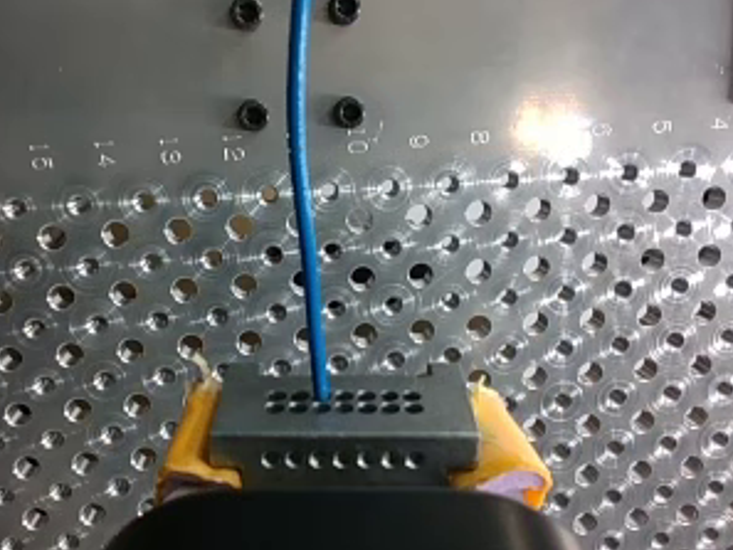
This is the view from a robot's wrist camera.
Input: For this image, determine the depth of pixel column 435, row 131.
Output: 10 in
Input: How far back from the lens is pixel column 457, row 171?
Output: 10 in
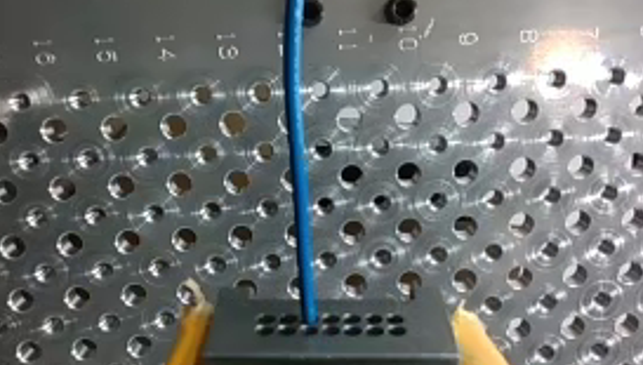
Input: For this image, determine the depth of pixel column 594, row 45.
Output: 10 in
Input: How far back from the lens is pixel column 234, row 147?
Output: 10 in
